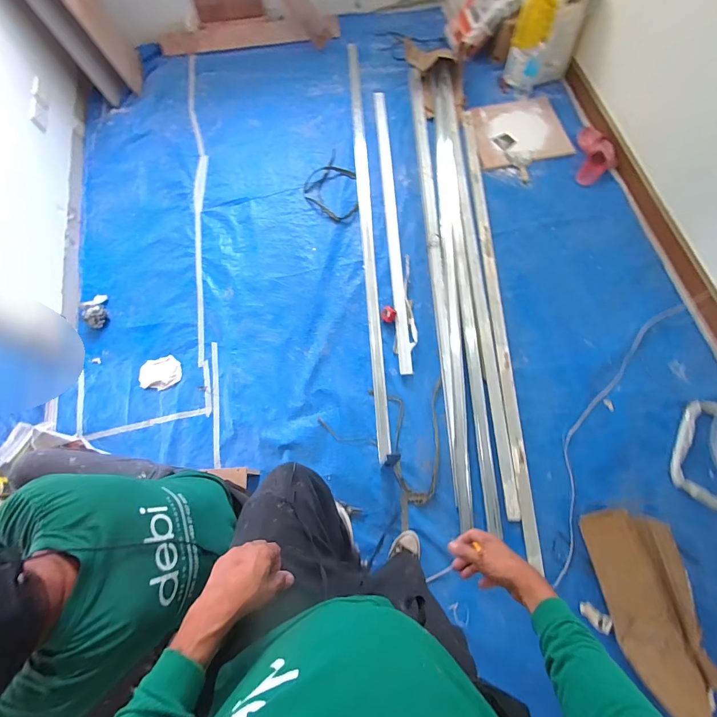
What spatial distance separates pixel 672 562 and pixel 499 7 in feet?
8.558

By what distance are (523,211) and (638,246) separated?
52.0 cm

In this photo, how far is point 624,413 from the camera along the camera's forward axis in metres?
1.433

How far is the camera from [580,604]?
1206 millimetres

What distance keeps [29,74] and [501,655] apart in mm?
2804

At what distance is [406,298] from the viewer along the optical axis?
5.211ft

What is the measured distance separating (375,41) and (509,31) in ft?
2.418

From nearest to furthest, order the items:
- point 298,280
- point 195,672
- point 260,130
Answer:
point 195,672 < point 298,280 < point 260,130

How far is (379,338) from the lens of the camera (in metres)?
1.538

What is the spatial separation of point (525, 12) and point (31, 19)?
225.4cm

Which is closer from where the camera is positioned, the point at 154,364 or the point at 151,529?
the point at 151,529

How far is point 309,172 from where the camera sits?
1.803 m

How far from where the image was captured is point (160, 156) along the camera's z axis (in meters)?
1.787

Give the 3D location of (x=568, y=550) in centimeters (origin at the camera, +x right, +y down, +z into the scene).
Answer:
(74.5, 68.2, 126.1)

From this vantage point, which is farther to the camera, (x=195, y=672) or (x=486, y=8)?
(x=486, y=8)

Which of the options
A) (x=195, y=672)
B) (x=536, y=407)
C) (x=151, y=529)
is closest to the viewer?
(x=195, y=672)

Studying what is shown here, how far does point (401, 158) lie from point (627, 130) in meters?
1.127

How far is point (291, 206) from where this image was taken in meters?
1.752

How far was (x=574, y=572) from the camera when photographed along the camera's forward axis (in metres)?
1.235

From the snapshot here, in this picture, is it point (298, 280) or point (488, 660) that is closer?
point (488, 660)

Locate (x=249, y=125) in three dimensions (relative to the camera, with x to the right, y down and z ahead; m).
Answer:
(-0.576, -1.226, 1.872)

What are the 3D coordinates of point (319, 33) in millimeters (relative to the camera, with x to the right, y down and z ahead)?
(-217, -1828, 2001)
